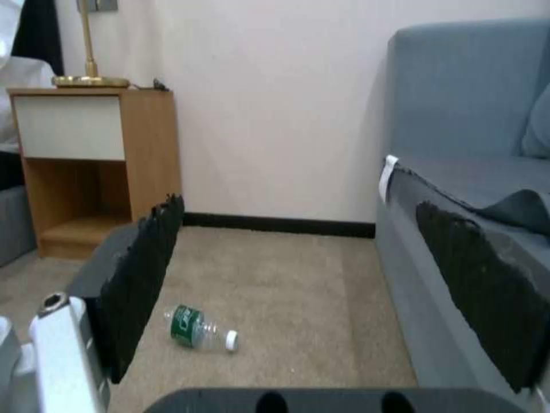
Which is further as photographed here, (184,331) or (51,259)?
(51,259)

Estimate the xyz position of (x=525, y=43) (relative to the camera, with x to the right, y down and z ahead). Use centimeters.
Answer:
(70.3, -34.7, 78.4)

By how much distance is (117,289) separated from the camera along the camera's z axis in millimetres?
76

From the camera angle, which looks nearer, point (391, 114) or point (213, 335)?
point (213, 335)

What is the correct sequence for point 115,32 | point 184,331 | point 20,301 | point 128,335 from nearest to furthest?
point 128,335 → point 184,331 → point 20,301 → point 115,32

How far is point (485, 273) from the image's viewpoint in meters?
0.085

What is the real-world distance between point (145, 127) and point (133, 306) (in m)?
1.007

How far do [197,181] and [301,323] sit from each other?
71.5 cm

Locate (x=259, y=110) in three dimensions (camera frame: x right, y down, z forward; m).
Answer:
(-0.064, -0.293, 1.122)

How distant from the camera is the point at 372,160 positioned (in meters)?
1.093

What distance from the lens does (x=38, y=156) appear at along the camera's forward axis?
3.042 feet

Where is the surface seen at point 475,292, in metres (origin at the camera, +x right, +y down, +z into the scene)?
(0.064, 0.020, 0.088)

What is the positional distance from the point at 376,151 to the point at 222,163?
24.70 inches

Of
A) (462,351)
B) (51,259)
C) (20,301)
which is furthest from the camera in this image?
(51,259)

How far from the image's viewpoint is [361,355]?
25.00 inches

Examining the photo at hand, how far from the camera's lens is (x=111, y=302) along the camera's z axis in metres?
0.073

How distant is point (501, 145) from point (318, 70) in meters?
0.612

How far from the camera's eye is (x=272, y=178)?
116.9 cm

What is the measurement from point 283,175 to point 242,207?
214 millimetres

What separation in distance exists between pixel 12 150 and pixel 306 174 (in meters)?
1.047

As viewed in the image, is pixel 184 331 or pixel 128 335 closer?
pixel 128 335

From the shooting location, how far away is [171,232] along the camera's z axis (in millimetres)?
111

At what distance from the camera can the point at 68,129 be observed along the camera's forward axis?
887 millimetres
